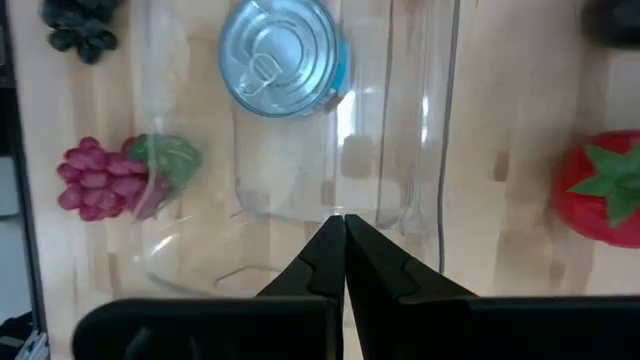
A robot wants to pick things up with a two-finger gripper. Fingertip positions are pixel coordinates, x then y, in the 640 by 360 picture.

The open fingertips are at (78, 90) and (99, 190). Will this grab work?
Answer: No

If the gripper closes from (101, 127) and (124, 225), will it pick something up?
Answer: Yes

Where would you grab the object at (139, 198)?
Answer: [[136, 130], [153, 230]]

